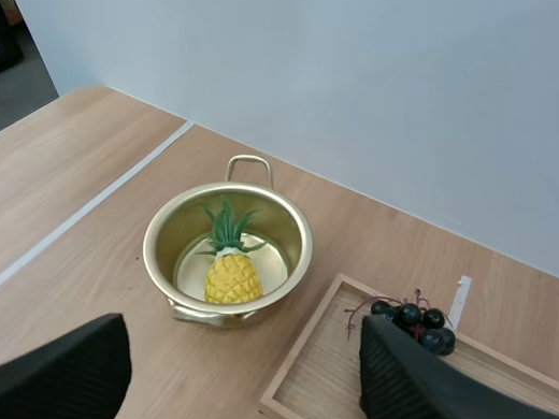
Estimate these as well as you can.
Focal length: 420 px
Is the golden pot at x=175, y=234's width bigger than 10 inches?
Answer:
no
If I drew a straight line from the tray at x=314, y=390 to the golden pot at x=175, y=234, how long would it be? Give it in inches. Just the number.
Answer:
8.5
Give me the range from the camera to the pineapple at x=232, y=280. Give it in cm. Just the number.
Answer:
39.9
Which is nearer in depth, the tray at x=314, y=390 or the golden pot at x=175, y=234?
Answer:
tray
